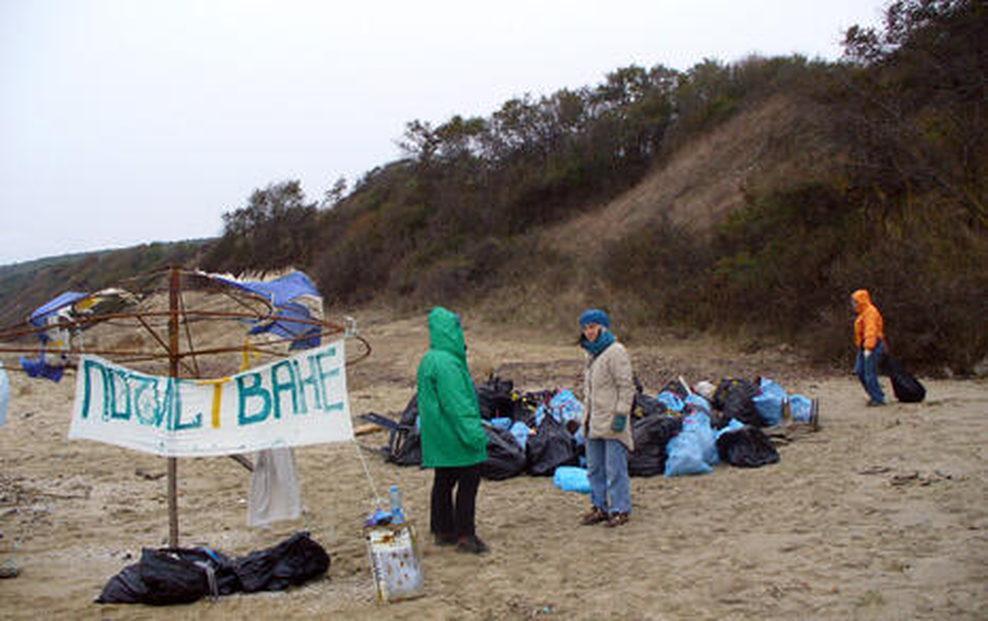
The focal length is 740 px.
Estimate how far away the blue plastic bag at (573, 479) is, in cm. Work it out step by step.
Edges: (552, 479), (589, 479)
Physical span ≈ 35.6 cm
Span in pixels = 589 - 552 = 37 px
Distance = focal length · physical span / span in pixels = 740 · 35.6 / 37 = 712.0 cm
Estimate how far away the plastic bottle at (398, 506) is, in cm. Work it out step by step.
Edges: (393, 485), (399, 523)
Physical span ≈ 25.3 cm
Span in pixels = √((399 - 393)² + (523 - 485)²) = 38 px
Distance = focal length · physical span / span in pixels = 740 · 25.3 / 38 = 492.7 cm
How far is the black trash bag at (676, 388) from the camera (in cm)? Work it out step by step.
Edges: (662, 387), (688, 394)
Physical span ≈ 34.4 cm
Span in pixels = √((688 - 662)² + (394 - 387)²) = 27 px
Distance = focal length · physical span / span in pixels = 740 · 34.4 / 27 = 942.8 cm
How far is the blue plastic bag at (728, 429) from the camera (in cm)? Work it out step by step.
Edges: (714, 438), (744, 424)
Physical span ≈ 35.1 cm
Span in pixels = √((744 - 714)² + (438 - 424)²) = 33 px
Distance = focal length · physical span / span in pixels = 740 · 35.1 / 33 = 787.1 cm
